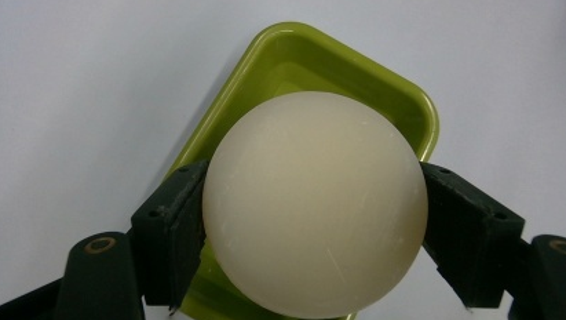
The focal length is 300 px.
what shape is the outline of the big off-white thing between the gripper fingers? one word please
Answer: round
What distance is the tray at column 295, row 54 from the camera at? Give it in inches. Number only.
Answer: 5.8
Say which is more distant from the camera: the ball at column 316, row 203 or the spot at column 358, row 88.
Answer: spot at column 358, row 88
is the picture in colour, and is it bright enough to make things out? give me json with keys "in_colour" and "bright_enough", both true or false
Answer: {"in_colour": true, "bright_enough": true}
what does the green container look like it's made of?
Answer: shiny, smooth material, maybe plastic
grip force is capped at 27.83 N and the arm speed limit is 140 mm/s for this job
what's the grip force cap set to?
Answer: 27.83 N
